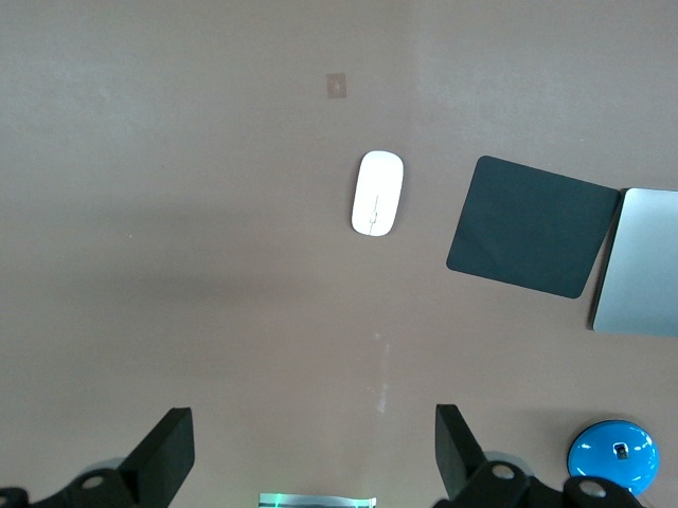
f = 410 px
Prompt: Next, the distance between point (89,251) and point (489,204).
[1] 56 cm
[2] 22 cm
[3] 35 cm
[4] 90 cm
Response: 1

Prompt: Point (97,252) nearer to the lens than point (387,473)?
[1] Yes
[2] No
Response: 1

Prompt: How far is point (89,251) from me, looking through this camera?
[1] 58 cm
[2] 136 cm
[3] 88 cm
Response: 1

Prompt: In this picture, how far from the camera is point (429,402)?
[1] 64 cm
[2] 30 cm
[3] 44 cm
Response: 1

